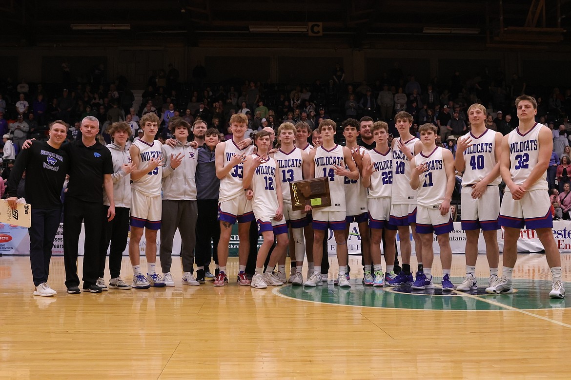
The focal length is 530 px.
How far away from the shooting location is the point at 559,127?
20.0 m

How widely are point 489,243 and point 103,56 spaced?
2248 centimetres

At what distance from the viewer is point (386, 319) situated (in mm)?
4656

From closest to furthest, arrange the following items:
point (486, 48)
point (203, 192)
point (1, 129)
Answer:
point (203, 192), point (1, 129), point (486, 48)

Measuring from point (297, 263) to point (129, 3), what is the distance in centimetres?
1824

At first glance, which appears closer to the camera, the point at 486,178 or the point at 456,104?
the point at 486,178

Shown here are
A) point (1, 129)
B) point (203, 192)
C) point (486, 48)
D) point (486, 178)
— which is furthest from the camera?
point (486, 48)

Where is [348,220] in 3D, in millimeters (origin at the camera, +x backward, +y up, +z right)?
(-7309, -427, 864)

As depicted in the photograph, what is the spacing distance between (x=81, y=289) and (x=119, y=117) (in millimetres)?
14405

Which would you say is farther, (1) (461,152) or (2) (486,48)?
(2) (486,48)

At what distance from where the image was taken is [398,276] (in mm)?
7148

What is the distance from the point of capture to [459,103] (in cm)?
2180

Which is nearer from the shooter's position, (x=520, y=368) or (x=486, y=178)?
(x=520, y=368)

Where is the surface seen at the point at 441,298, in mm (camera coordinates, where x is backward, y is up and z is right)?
(-5883, -1210, 1735)

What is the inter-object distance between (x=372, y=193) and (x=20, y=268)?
706 centimetres

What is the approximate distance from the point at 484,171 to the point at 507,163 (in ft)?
0.99

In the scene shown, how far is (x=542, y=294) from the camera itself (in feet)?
20.5

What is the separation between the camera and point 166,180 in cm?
734

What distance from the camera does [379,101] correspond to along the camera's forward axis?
21.8m

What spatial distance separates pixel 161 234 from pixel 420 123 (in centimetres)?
1526

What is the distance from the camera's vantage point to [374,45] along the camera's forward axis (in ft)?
83.1

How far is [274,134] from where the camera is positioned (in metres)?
7.62

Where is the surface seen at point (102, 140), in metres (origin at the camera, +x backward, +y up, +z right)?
(-7.22, 0.67, -2.49)
